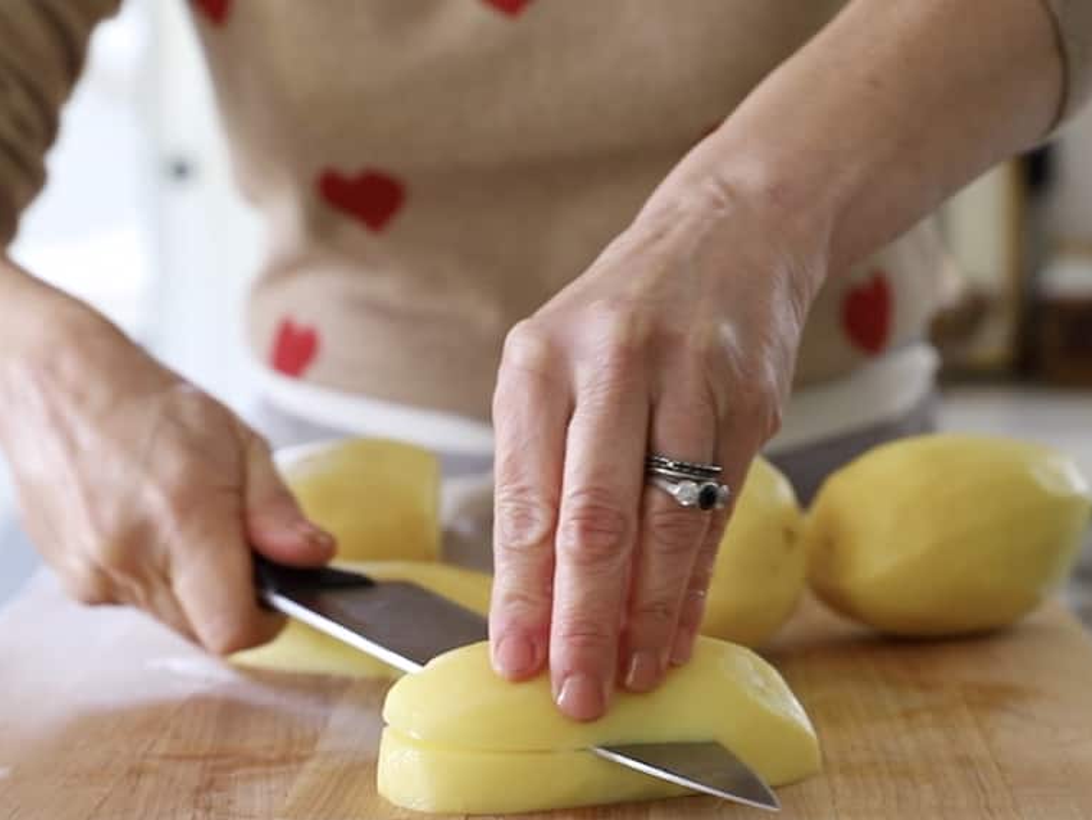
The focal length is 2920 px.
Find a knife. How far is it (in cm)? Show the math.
Location: (452, 624)
Endpoints: (254, 562), (773, 801)
Size in the image = sqrt((773 - 254)^2 + (801 - 562)^2) = 571 px
Real size: about 19.2 cm
Distance = focal length * real size / size in the image = 2920 * 19.2 / 571 = 98.2 cm
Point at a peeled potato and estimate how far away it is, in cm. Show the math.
Location: (547, 749)
Endpoints: (381, 749), (807, 718)
Size in the image = sqrt((807 - 381)^2 + (749 - 718)^2) = 427 px
Real size: about 13.2 cm
Distance = focal length * real size / size in the image = 2920 * 13.2 / 427 = 90.3 cm
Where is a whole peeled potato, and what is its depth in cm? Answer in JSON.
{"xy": [947, 533], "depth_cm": 105.2}
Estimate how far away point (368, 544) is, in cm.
109.5
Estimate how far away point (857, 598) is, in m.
1.060
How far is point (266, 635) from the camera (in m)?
1.024
